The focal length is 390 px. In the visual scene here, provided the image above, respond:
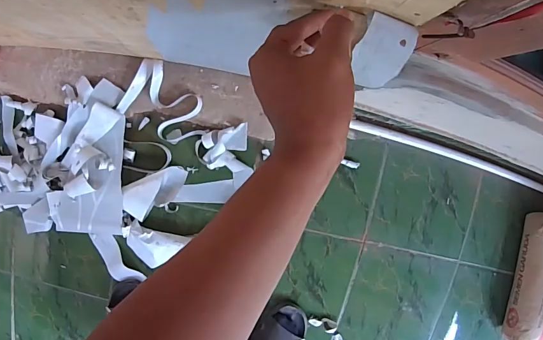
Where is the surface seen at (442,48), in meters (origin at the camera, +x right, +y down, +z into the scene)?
(0.191, -0.138, 0.393)

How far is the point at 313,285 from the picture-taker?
0.963 metres

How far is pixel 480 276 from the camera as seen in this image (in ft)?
3.324

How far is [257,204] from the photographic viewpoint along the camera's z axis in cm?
26.6

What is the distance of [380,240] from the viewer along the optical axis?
971 mm

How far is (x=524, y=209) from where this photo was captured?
1.010m

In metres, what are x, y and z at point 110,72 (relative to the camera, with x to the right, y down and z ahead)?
(-0.367, -0.237, 0.846)

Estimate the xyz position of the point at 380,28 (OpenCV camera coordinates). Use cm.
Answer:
(9.6, -12.2, 31.4)

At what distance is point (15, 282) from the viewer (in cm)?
90.7

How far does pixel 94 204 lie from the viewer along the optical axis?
86.2 cm

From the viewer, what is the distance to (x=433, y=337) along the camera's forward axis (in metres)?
1.023

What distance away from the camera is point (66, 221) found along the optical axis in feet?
2.855
